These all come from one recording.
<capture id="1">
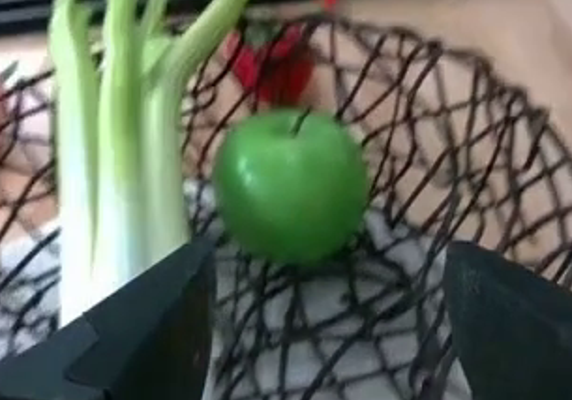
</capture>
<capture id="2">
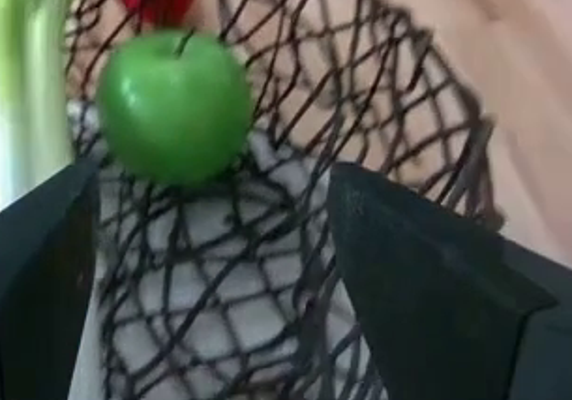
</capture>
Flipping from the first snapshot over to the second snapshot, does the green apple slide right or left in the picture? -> left
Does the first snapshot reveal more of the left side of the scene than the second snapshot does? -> yes
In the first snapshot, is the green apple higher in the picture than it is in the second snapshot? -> no
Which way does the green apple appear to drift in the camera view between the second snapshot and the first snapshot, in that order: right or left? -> right
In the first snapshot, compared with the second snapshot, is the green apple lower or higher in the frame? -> lower
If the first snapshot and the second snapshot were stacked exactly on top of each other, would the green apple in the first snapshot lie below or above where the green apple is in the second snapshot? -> below
